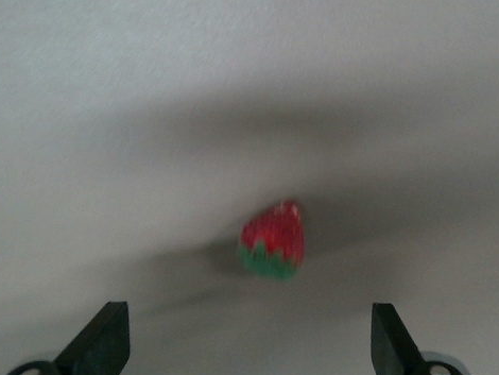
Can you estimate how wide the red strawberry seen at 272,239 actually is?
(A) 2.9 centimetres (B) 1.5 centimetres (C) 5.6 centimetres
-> (A)
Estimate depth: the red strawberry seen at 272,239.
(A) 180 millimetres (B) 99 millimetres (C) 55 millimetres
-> (A)
